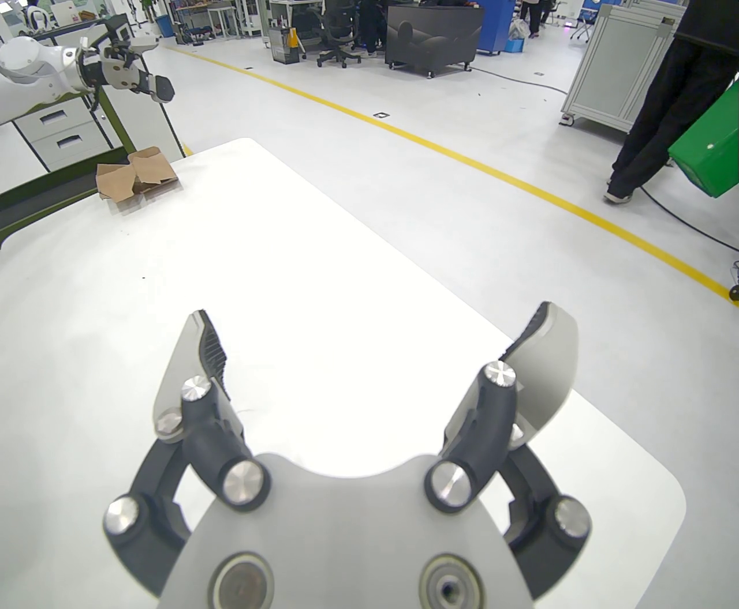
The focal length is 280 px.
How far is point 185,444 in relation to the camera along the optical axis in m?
0.065

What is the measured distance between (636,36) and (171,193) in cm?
266.1

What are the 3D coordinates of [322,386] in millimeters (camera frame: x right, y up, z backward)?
(-48, -111, -307)

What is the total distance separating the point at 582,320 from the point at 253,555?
135.0 cm

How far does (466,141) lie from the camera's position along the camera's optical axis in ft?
6.640

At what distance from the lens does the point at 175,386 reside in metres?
0.081

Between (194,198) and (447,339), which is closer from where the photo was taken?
(447,339)

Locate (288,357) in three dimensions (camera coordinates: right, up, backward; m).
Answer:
(-0.092, -0.084, -0.330)

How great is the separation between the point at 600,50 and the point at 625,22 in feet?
0.691

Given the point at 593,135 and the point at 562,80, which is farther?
the point at 562,80

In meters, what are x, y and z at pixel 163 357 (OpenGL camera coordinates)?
(-0.253, -0.089, -0.334)

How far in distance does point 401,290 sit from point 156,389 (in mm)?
328

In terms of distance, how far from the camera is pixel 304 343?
0.342 meters

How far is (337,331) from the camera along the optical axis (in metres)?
0.350

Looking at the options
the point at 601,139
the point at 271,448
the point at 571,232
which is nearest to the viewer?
the point at 271,448

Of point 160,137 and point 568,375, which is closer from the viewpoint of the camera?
point 568,375

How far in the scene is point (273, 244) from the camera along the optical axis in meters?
0.452

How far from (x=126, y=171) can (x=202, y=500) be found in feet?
1.993

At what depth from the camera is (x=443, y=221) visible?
146.5cm

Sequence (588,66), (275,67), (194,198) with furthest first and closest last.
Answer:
(275,67)
(588,66)
(194,198)

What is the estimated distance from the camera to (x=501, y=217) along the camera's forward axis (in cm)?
148.7

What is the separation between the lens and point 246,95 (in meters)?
2.266

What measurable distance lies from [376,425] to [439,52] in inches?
124.25
